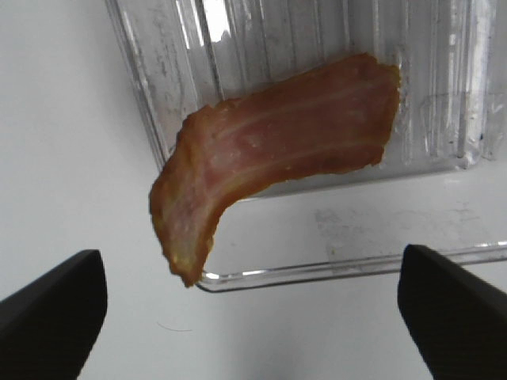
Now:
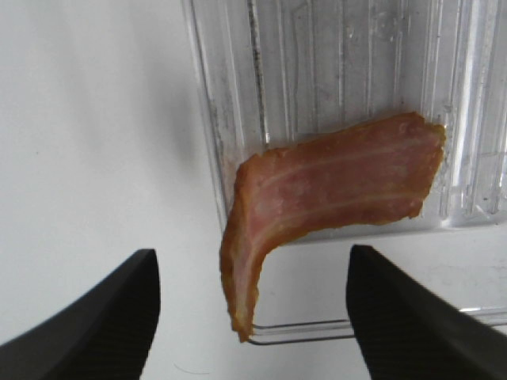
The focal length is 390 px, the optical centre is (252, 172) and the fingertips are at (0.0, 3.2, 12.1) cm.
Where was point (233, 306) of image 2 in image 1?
[168, 249]
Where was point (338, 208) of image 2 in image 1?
[298, 158]
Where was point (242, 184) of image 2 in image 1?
[187, 132]
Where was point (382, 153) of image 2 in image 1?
[337, 98]
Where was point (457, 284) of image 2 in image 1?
[416, 228]
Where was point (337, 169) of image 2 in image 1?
[293, 118]
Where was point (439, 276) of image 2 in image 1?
[399, 221]
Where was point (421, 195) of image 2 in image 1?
[382, 141]
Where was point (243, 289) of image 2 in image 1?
[189, 236]
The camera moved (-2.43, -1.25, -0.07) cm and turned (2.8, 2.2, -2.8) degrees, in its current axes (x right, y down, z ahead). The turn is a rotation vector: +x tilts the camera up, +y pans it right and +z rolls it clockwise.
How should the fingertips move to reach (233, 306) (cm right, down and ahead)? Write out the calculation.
In image 1: (168, 249)
Lens distortion: small
With the camera's turn undone = (168, 249) rotated by (-2.8, -2.2, 2.8) degrees = (147, 265)
Parallax in x = 147 − 233 = -86 px
Pixels from centre = 147 − 252 = -105 px
Depth = (focal length × move right − pixels from centre × move ahead) ÷ parallax = (390 × (-2.43) − (-105) × (-0.07)) ÷ (-86) = (-947.7 − 7.35) ÷ (-86) = -955.05 ÷ (-86) = 11.1 cm
Right of the camera = (x − centre x) × depth ÷ focal length = (233 − 252) × 11.1 ÷ 390 = -0.5 cm
Down from the camera = (y − centre y) × depth ÷ focal length = (306 − 172) × 11.1 ÷ 390 = 3.8 cm
Offset = (right, down, depth) − fingertips = (-0.5, 3.8, 11.1) − (0.0, 3.2, 12.1) = (-0.5, 0.6, -1.0) cm
Would the fingertips close on that exact spot? yes
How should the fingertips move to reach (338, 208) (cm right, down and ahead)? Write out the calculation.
In image 1: (298, 158)
Lens distortion: small
With the camera's turn undone = (298, 158) rotated by (-2.8, -2.2, 2.8) degrees = (283, 179)
Parallax in x = 283 − 338 = -55 px
Pixels from centre = 283 − 252 = 31 px
Depth = (focal length × move right − pixels from centre × move ahead) ÷ parallax = (390 × (-2.43) − 31 × (-0.07)) ÷ (-55) = (-947.7 − (-2.17)) ÷ (-55) = -945.53 ÷ (-55) = 17.2 cm
Right of the camera = (x − centre x) × depth ÷ focal length = (338 − 252) × 17.2 ÷ 390 = 3.8 cm
Down from the camera = (y − centre y) × depth ÷ focal length = (208 − 172) × 17.2 ÷ 390 = 1.6 cm
Offset = (right, down, depth) − fingertips = (3.8, 1.6, 17.2) − (0.0, 3.2, 12.1) = (3.8, -1.6, 5.1) cm
Would the fingertips close on that exact spot? no
